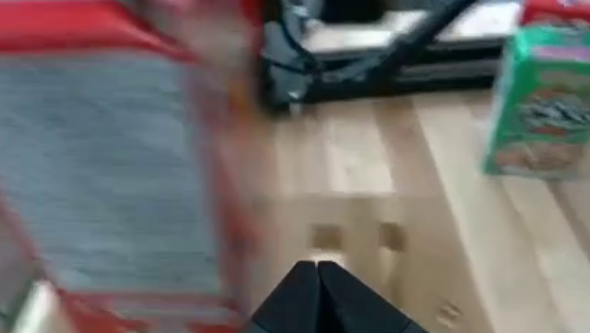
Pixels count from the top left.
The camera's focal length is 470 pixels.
more distant of the red box at pixel 73,141 / pixel 548,64 - pixel 548,64
pixel 35,199 depth - 0.087m
depth of pixel 433,199 - 0.415m
pixel 35,199 to the red box at pixel 73,141 straight line - 0.019m
range to pixel 292,91 - 0.508m
depth at pixel 447,275 - 0.359m
pixel 457,235 depth from viewpoint - 0.386m
true distance pixel 548,64 to pixel 447,275 - 0.172m
